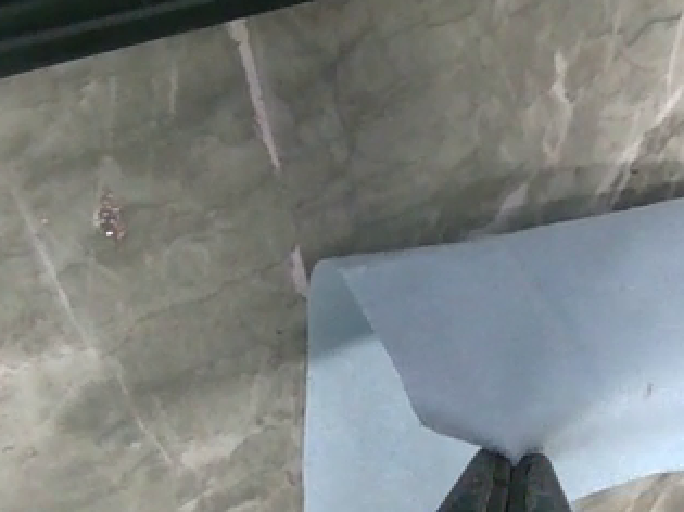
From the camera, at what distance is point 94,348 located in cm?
15.7

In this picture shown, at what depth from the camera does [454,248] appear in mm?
167

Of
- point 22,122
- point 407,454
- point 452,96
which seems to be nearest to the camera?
point 22,122

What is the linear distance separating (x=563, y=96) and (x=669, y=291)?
0.133 feet

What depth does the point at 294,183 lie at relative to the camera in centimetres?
15.9

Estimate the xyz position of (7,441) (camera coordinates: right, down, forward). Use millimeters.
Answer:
(-51, 29, 158)

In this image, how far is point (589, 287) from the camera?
160 mm

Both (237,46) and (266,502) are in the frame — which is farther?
(266,502)

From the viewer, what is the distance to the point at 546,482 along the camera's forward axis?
0.391 ft

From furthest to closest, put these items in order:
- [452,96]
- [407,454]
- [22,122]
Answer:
[407,454]
[452,96]
[22,122]

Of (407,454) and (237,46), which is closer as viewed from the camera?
(237,46)

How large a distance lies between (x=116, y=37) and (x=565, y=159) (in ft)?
0.283

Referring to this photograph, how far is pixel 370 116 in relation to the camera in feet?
0.522

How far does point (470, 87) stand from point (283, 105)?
3.2 cm

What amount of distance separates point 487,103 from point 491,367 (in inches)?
1.89

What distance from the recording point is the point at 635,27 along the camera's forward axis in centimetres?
16.9

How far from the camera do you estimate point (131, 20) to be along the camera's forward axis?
12.0cm

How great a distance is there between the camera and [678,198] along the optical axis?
181 mm

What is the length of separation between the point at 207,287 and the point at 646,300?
7.5cm

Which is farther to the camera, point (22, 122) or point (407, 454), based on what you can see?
point (407, 454)

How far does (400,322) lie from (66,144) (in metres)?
0.053

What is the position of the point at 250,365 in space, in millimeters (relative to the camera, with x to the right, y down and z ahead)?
(-15, 19, 168)

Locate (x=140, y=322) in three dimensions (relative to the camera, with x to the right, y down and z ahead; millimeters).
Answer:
(-31, 11, 158)
